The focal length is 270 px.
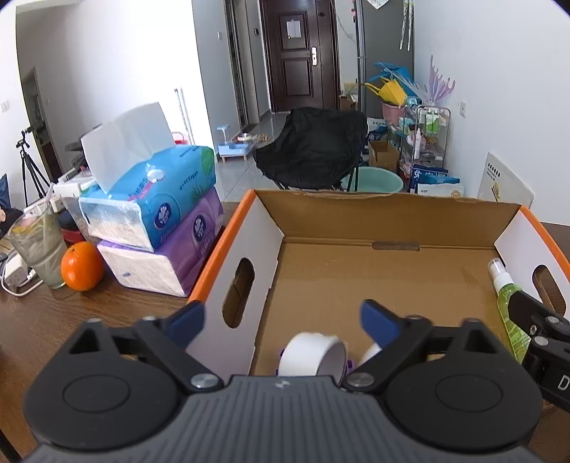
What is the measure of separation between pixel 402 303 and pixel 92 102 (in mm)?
3608

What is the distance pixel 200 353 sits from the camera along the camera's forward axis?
15.2cm

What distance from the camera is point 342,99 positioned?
3.650 metres

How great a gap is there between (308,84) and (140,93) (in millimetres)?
2707

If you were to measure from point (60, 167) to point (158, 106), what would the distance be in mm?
4419

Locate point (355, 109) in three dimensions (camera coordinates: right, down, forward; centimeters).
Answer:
(93.2, -166.5, 307.9)

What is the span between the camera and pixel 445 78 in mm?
1357

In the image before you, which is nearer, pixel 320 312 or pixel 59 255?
pixel 320 312

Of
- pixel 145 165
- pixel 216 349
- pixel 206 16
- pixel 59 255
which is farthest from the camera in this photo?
pixel 206 16

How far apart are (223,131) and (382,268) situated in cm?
255.2

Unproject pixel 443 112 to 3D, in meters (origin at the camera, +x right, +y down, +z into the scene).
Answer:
(1.052, -0.825, 1.385)

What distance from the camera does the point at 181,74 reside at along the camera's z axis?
2.042 m

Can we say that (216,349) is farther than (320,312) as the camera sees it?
No

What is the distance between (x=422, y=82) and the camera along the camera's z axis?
71.88 inches

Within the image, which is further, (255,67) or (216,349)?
(255,67)

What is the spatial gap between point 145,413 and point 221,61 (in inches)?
123.70

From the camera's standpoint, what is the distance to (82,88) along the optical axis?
85.21 inches

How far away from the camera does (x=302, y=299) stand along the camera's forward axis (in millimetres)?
249

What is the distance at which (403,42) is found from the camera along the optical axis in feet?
6.168

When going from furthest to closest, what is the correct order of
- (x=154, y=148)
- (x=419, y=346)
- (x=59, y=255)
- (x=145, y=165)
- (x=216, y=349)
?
(x=59, y=255), (x=154, y=148), (x=145, y=165), (x=216, y=349), (x=419, y=346)

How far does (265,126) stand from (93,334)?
373.4 cm

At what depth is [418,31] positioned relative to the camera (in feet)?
5.450

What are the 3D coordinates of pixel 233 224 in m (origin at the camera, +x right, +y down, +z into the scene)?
(-0.044, -0.012, 0.229)
